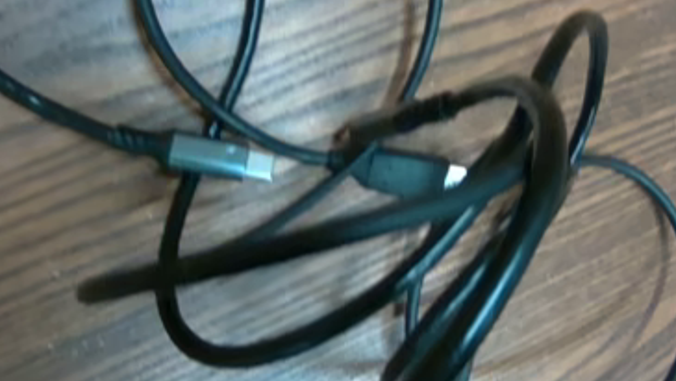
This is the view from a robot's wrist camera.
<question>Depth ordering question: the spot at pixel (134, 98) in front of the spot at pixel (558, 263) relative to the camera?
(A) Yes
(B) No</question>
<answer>(A)</answer>
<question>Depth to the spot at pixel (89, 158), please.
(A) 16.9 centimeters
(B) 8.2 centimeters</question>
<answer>(A)</answer>
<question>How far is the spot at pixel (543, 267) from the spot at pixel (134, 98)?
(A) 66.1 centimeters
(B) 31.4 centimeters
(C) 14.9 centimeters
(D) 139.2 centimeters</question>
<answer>(C)</answer>
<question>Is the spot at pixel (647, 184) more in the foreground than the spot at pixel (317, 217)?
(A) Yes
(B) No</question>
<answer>(B)</answer>
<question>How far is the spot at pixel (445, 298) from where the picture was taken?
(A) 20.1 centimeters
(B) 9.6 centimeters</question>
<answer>(A)</answer>
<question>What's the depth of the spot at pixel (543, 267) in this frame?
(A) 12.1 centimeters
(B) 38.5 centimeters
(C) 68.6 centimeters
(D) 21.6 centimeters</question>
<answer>(D)</answer>
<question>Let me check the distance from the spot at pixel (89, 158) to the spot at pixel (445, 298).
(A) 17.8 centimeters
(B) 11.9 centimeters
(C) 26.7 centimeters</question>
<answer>(B)</answer>
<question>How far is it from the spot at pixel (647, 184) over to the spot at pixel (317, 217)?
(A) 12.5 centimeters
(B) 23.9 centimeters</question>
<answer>(A)</answer>
